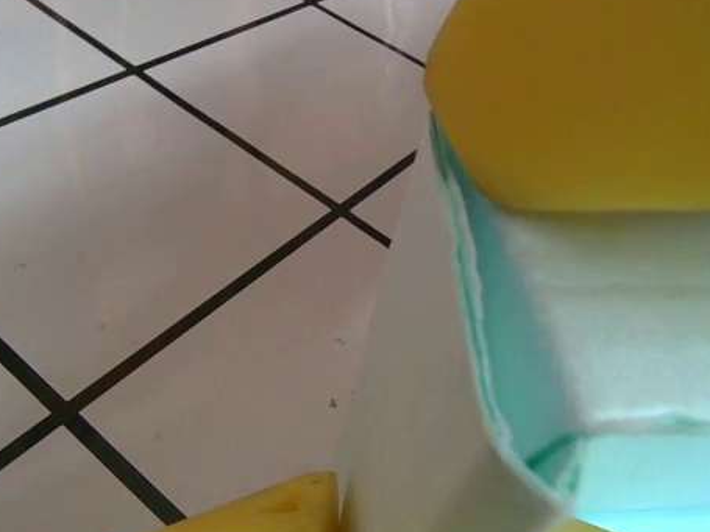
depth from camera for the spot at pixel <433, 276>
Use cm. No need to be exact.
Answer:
Approximately 6 cm.
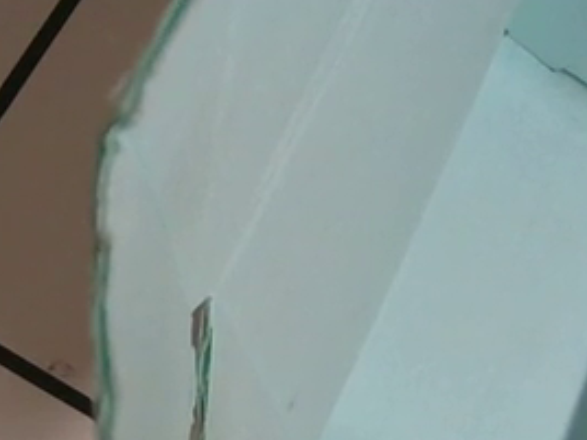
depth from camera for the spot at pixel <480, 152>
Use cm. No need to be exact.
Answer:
Approximately 25 cm.
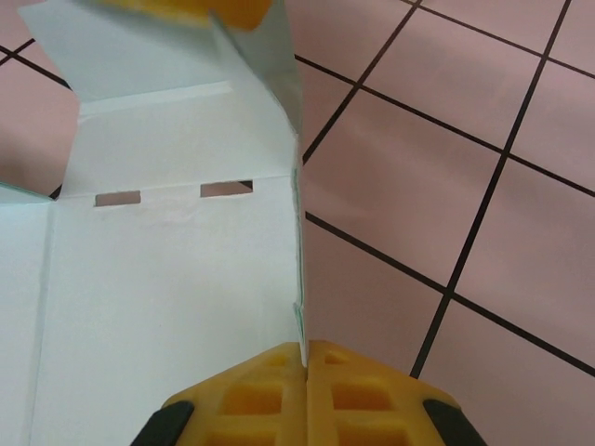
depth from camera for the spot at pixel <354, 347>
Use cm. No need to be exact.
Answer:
Approximately 17 cm.
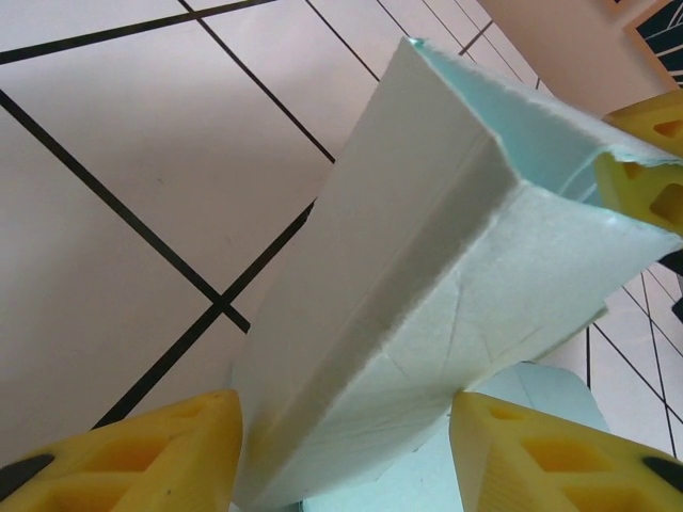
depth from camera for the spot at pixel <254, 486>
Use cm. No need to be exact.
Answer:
Approximately 10 cm.
